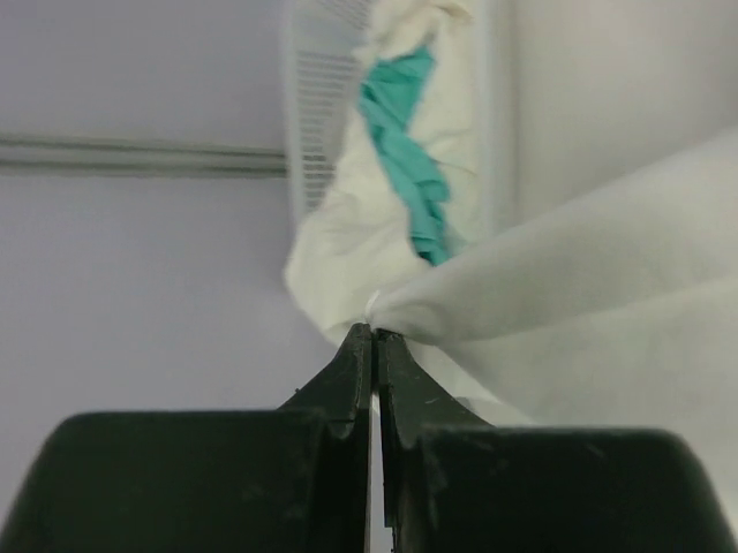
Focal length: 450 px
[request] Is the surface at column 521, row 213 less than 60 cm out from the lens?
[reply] yes
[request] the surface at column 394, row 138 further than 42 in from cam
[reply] no
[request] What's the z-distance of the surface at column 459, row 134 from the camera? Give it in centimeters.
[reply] 41.8
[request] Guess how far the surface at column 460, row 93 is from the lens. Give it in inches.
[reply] 15.8
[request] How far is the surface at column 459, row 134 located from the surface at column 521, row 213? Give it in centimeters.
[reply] 9.5
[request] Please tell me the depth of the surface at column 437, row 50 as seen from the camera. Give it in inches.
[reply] 16.2
